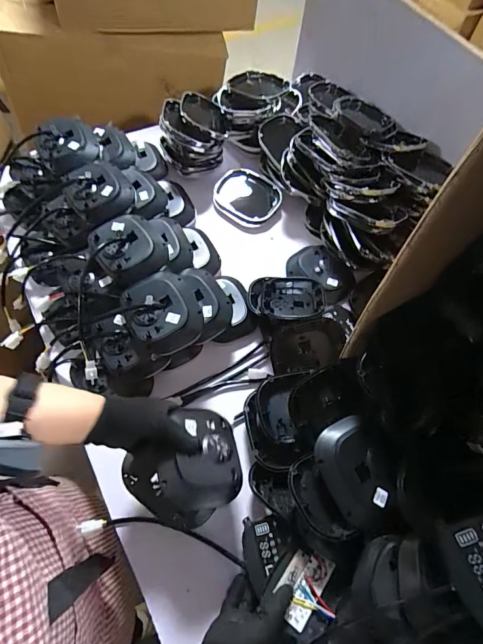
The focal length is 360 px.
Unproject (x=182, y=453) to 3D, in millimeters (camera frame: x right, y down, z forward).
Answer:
(-76, 171, 455)

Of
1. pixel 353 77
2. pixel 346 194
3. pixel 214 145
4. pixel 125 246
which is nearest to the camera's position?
pixel 125 246

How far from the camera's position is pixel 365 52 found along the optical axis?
2.886ft

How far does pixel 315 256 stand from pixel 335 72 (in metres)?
0.516

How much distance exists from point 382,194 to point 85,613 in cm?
78.4

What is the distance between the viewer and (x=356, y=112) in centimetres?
85.3

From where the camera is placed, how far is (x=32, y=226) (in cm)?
73.4

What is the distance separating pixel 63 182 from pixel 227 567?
28.72 inches

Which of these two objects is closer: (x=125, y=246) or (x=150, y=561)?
(x=150, y=561)

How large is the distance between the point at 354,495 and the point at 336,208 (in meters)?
0.513

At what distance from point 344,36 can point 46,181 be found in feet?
2.444

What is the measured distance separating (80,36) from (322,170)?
71.2cm

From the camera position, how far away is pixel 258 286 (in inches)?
27.95

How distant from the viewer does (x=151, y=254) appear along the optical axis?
64.5cm

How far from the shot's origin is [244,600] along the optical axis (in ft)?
1.519

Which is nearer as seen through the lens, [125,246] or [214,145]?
[125,246]

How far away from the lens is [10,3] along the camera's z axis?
97.5 cm

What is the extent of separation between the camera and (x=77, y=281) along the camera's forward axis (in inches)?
25.74

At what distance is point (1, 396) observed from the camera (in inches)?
14.40

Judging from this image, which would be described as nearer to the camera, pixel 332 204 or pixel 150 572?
pixel 150 572

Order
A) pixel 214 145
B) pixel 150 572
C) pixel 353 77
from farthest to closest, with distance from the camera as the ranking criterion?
pixel 353 77, pixel 214 145, pixel 150 572

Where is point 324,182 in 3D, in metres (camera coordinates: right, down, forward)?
(0.167, -0.275, 0.755)

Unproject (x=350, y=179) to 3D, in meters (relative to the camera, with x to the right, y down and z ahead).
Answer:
(0.208, -0.267, 0.716)
